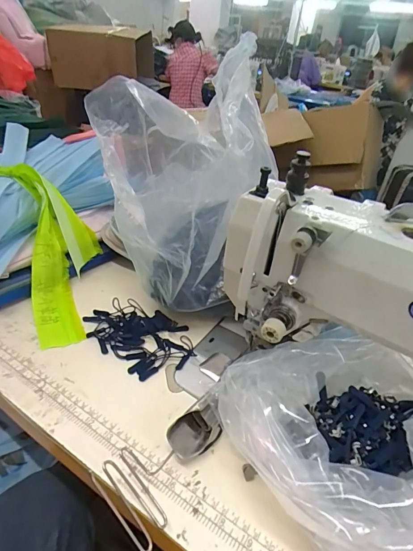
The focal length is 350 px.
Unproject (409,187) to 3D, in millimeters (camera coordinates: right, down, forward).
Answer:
(796, -347, 1360)

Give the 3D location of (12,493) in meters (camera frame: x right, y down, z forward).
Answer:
(-0.262, 0.295, 0.468)

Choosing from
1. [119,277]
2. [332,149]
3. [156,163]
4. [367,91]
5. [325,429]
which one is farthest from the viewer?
[367,91]

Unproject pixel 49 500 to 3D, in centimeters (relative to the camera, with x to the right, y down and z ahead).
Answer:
(-20.9, 29.9, 46.1)

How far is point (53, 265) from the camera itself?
0.50m

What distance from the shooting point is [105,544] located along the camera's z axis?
0.80 metres

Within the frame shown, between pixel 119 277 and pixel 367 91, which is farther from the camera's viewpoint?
pixel 367 91

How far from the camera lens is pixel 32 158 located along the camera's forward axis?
0.55m

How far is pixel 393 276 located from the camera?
267 millimetres

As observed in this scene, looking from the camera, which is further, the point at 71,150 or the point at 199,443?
the point at 71,150

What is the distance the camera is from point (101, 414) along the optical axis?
0.36m

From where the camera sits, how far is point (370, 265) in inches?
10.74

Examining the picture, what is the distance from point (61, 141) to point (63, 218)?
0.18 m

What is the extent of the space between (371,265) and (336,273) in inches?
1.13

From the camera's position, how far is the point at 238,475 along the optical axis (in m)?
0.32

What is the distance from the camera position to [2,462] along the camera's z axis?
0.55 meters

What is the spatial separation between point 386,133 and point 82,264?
1996mm

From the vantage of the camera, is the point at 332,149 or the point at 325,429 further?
the point at 332,149

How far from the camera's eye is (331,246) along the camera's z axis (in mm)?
280

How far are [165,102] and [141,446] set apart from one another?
0.35m

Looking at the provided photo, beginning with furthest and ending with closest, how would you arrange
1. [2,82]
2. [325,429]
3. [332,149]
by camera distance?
[332,149] → [2,82] → [325,429]

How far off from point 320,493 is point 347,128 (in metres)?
1.26

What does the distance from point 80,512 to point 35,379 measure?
0.24m
